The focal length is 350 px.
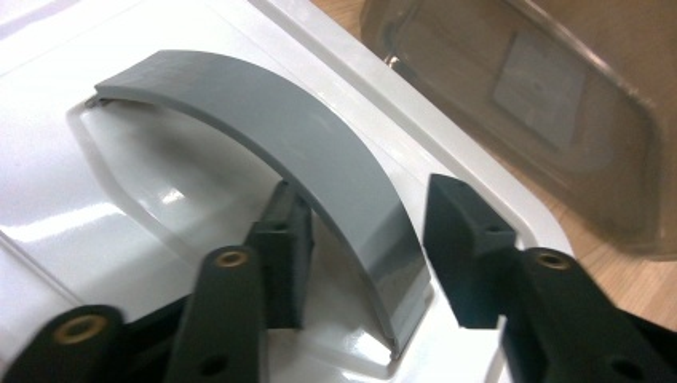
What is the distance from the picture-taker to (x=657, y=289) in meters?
0.17

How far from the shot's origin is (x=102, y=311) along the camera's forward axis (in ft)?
0.19

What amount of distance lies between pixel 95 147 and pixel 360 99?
0.10 metres

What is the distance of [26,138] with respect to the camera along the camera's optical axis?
0.11 metres

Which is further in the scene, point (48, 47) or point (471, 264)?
point (48, 47)

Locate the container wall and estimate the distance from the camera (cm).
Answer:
(559, 96), 19.8 cm

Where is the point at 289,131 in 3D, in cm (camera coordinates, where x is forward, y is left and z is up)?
(8.1, 1.1, 1.4)

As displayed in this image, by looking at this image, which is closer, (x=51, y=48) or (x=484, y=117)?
(x=51, y=48)

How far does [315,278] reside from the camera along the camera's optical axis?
0.355ft

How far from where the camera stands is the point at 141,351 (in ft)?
0.20

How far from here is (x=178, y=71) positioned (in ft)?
0.28

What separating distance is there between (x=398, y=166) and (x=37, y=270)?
0.407 ft

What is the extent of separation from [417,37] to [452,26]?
1.07 inches

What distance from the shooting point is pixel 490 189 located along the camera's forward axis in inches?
6.07

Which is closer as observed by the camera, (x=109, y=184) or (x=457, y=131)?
(x=109, y=184)

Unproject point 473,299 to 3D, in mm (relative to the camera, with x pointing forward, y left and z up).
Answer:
(77, -30, -24)

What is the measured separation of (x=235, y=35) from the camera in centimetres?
14.4

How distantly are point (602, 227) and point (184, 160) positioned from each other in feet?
0.66
